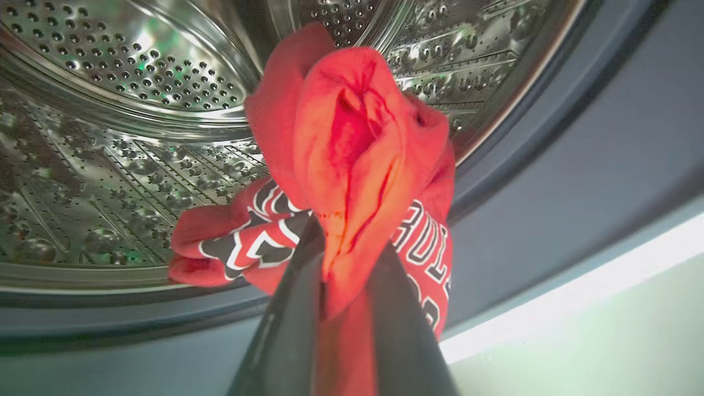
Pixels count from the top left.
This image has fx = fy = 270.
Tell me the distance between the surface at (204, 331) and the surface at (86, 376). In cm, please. 5.7 cm
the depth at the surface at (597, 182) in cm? 12.6 cm
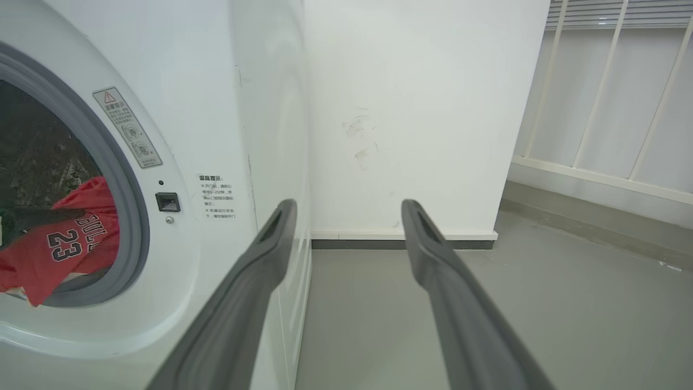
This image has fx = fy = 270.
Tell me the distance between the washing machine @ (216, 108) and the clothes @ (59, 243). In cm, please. 28.9 cm
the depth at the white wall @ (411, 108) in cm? 83.5 cm
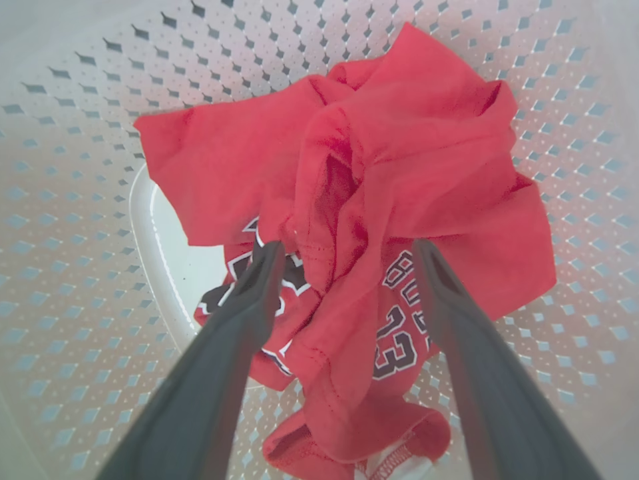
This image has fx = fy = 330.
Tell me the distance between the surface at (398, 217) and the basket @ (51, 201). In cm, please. 17.2 cm
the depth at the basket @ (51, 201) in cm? 17.3 cm
